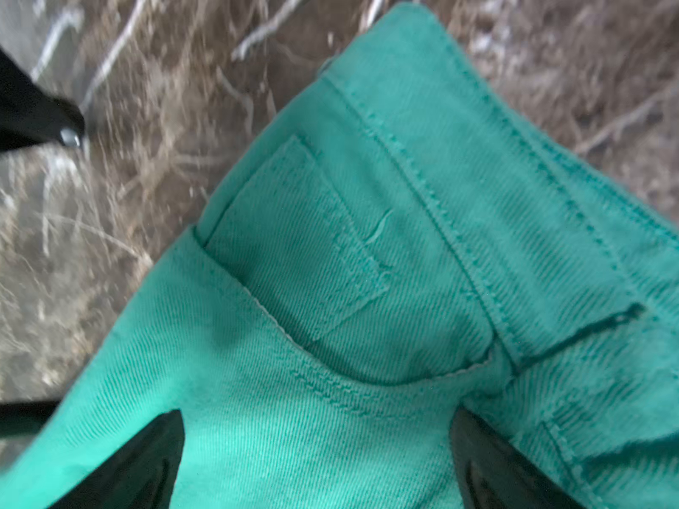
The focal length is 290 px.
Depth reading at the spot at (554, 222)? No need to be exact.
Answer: Maybe 3 inches.
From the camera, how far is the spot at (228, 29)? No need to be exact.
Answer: Roughly 5 inches.
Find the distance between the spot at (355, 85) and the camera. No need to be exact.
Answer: Looks like 4 inches.
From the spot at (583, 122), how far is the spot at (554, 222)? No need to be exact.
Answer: Close to 1 inch.
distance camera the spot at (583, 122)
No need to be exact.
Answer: 3 inches.
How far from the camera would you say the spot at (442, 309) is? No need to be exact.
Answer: The spot at (442, 309) sits about 4 inches away.
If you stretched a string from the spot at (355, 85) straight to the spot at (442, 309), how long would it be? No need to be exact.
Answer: Estimated: 3 inches.
